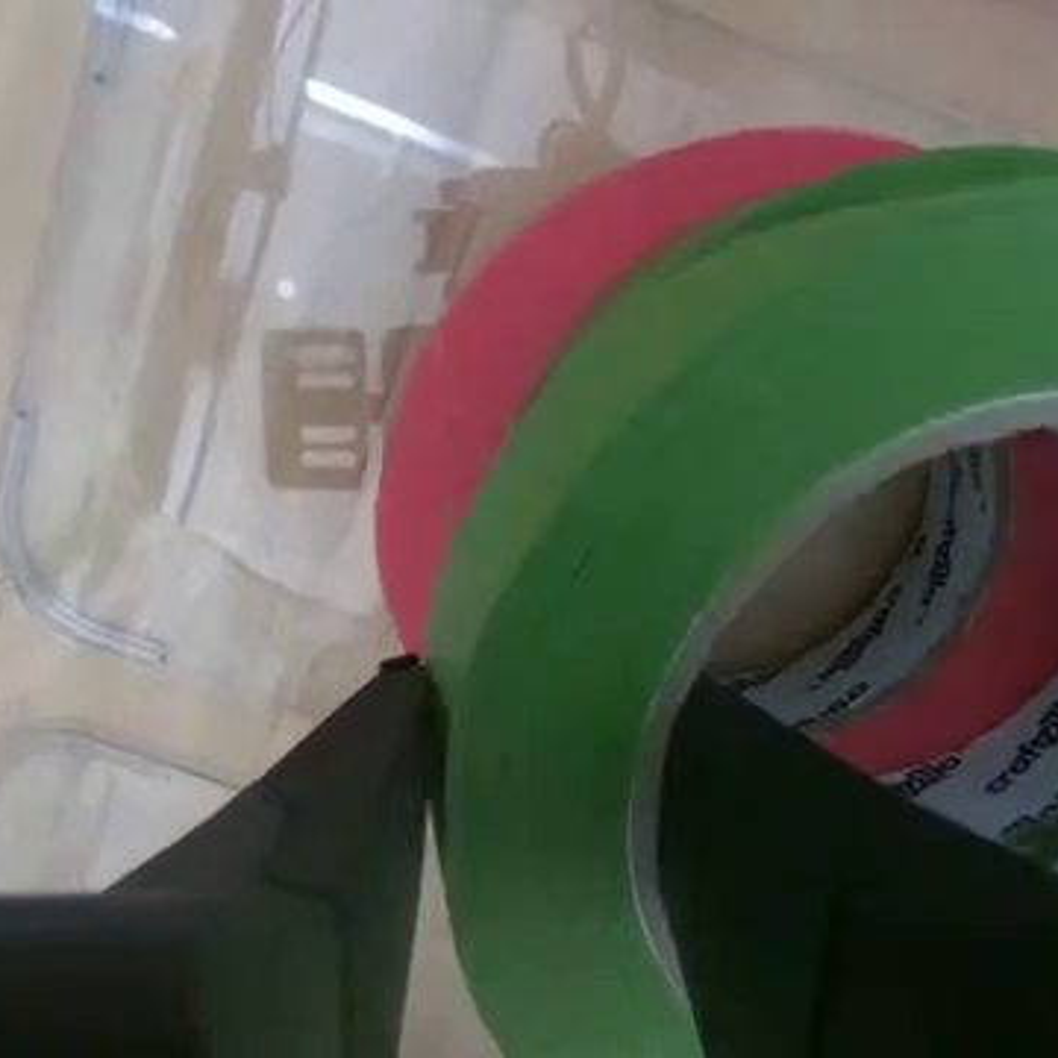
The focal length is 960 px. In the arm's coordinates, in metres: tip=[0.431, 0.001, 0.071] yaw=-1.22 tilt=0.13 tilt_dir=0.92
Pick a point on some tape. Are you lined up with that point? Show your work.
Tape: pixel (836, 327)
Spot straight below the gripper: (538, 697)
Error right in the image ≈ 0.024 m
Error up in the image ≈ 0.042 m
Image right, in the arm's axes = (cos(yaw), sin(yaw)) = (cos(-1.22), sin(-1.22)) = (0.344, -0.939)
Image up, in the arm's axes = (-sin(yaw), cos(yaw)) = (0.939, 0.344)
Move = error right · image right + error up · image up = 0.024 · (0.344, -0.939) + 0.042 · (0.939, 0.344) = (0.048, -0.008) m
Goal = tip + move = (0.431, 0.001) + (0.048, -0.008) = (0.479, -0.007) m
Length of the move = √(0.048² + (-0.008)²) = 0.049 m
Lined up (within 0.02 m)? 0.049 ≥ 0.02, so no
